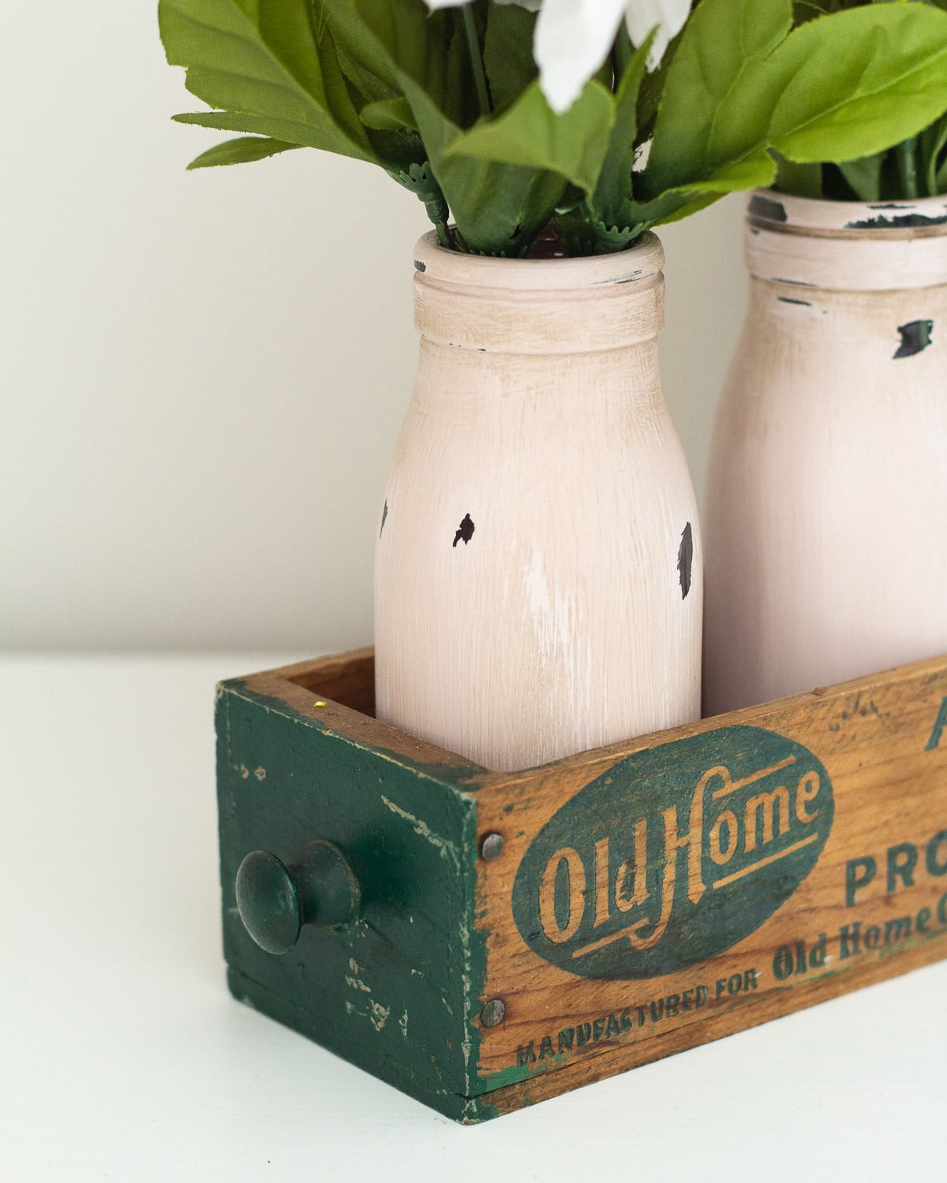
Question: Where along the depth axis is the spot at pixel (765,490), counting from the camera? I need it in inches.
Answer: 24 in

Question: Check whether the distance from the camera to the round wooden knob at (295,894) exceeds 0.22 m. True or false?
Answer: true

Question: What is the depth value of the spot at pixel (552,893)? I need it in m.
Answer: 0.54 m

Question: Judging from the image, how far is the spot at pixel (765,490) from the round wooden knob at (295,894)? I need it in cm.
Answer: 15 cm

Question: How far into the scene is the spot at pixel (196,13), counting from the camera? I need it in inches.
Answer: 20 in

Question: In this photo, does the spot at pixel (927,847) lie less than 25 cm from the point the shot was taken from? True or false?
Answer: false

